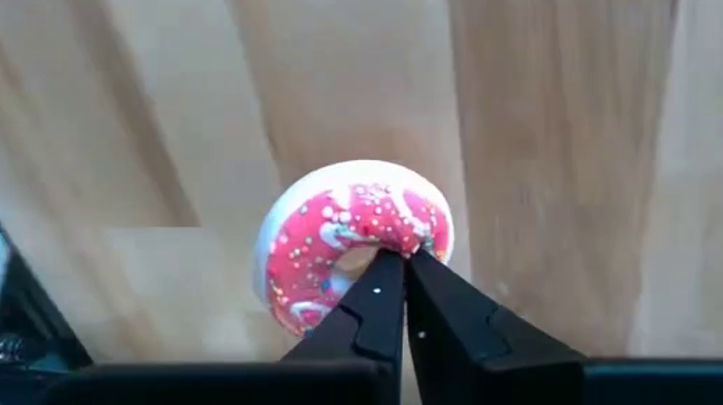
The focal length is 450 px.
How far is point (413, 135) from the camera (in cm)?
11.6
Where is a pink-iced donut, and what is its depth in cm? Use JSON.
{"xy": [362, 203], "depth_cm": 10.2}
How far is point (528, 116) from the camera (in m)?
0.105
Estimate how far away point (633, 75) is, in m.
0.095
